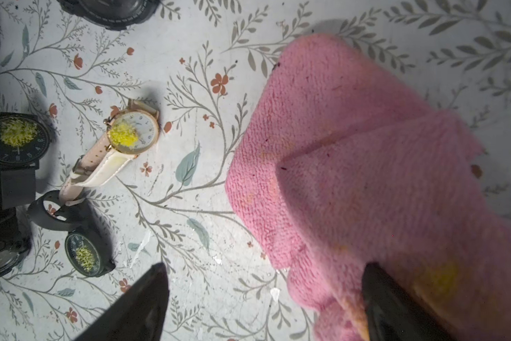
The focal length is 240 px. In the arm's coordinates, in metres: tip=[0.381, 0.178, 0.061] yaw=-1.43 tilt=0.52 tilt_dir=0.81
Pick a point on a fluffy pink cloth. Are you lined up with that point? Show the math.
Fluffy pink cloth: at (331, 116)
Spot straight below the gripper: (292, 238)
Error right in the image ≈ 0.019 m
Error up in the image ≈ 0.062 m
Image right, in the arm's axes = (cos(yaw), sin(yaw)) = (cos(-1.43), sin(-1.43)) = (0.140, -0.990)
Image up, in the arm's axes = (-sin(yaw), cos(yaw)) = (0.990, 0.140)
Move = error right · image right + error up · image up = 0.019 · (0.140, -0.990) + 0.062 · (0.990, 0.140) = (0.064, -0.010) m
Target = tip + move = (0.381, 0.178) + (0.064, -0.010) = (0.445, 0.168) m
Length of the move = √(0.064² + (-0.010)²) = 0.065 m
Lined up (within 0.02 m)? 0.065 ≥ 0.02, so no
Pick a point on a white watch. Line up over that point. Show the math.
White watch: at (133, 128)
Spot straight below the gripper: (292, 238)
Error right in the image ≈ -0.111 m
Error up in the image ≈ 0.054 m
Image right, in the arm's axes = (cos(yaw), sin(yaw)) = (cos(-1.43), sin(-1.43)) = (0.140, -0.990)
Image up, in the arm's axes = (-sin(yaw), cos(yaw)) = (0.990, 0.140)
Move = error right · image right + error up · image up = -0.111 · (0.140, -0.990) + 0.054 · (0.990, 0.140) = (0.038, 0.117) m
Target = tip + move = (0.381, 0.178) + (0.038, 0.117) = (0.419, 0.295) m
Length of the move = √(0.038² + 0.117²) = 0.123 m
Already lined up (within 0.02 m)? 0.123 ≥ 0.02, so no
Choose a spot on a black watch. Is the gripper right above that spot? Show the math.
Black watch: at (14, 137)
Spot straight below the gripper: (292, 238)
Error right in the image ≈ -0.235 m
Error up in the image ≈ 0.046 m
Image right, in the arm's axes = (cos(yaw), sin(yaw)) = (cos(-1.43), sin(-1.43)) = (0.140, -0.990)
Image up, in the arm's axes = (-sin(yaw), cos(yaw)) = (0.990, 0.140)
Move = error right · image right + error up · image up = -0.235 · (0.140, -0.990) + 0.046 · (0.990, 0.140) = (0.013, 0.239) m
Target = tip + move = (0.381, 0.178) + (0.013, 0.239) = (0.394, 0.417) m
Length of the move = √(0.013² + 0.239²) = 0.239 m
Lined up (within 0.02 m)? 0.239 ≥ 0.02, so no
